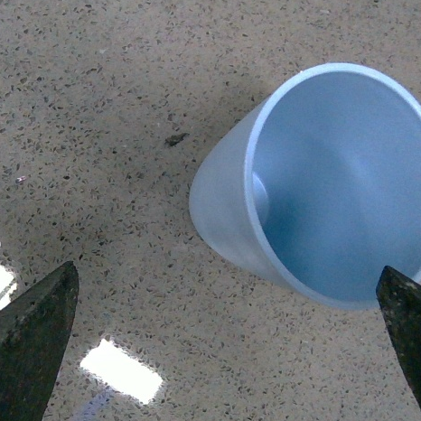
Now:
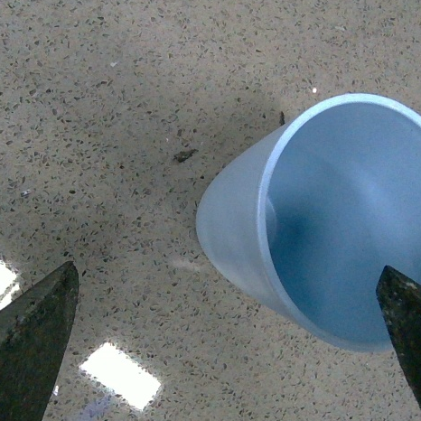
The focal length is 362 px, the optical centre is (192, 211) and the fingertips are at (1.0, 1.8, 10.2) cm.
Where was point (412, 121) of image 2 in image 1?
[391, 89]
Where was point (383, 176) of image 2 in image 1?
[367, 148]
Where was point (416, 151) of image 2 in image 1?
[395, 121]
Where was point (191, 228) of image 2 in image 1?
[185, 210]
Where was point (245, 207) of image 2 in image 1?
[231, 178]
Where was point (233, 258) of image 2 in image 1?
[226, 234]
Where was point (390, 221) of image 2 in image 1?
[376, 193]
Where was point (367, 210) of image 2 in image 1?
[353, 183]
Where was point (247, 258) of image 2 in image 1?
[239, 232]
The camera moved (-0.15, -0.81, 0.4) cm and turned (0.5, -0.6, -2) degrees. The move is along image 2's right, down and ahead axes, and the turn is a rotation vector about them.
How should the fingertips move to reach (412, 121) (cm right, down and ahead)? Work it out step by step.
Same point in image 1: (391, 89)
Lens distortion: small
With the camera's turn undone = (391, 89) rotated by (-0.5, 0.6, 2) degrees = (399, 99)
Parallax in y = 99 − 121 = -22 px
Pixels from centre = 99 − 211 = -112 px
Depth = (focal length × move down − pixels from centre × move ahead) / parallax = (362 × (-0.81) − (-112) × 0.4) / (-22) = (-293.22 − (-44.8)) / (-22) = -248.42 / (-22) = 11.3 cm
Right of the camera = (x − centre x) × depth / focal length = (412 − 192) × 11.3 / 362 = 6.9 cm
Down from the camera = (y − centre y) × depth / focal length = (121 − 211) × 11.3 / 362 = -2.8 cm
From the fingertips = (right, down, depth) − fingertips = (6.9, -2.8, 11.3) − (1.0, 1.8, 10.2) = (5.9, -4.6, 1.1) cm
Would the fingertips close on that exact spot? no
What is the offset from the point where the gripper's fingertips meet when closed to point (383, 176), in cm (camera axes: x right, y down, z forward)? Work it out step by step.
Same point in image 1: (367, 148)
Lens distortion: small
With the camera's turn undone = (367, 148) rotated by (-0.5, 0.6, 2) degrees = (373, 157)
Parallax in y = 157 − 176 = -19 px
Pixels from centre = 157 − 211 = -54 px
Depth = (focal length × move down − pixels from centre × move ahead) / parallax = (362 × (-0.81) − (-54) × 0.4) / (-19) = (-293.22 − (-21.6)) / (-19) = -271.62 / (-19) = 14.3 cm
Right of the camera = (x − centre x) × depth / focal length = (383 − 192) × 14.3 / 362 = 7.5 cm
Down from the camera = (y − centre y) × depth / focal length = (176 − 211) × 14.3 / 362 = -1.4 cm
From the fingertips = (right, down, depth) − fingertips = (7.5, -1.4, 14.3) − (1.0, 1.8, 10.2) = (6.5, -3.2, 4.1) cm
Would the fingertips close on that exact spot? no
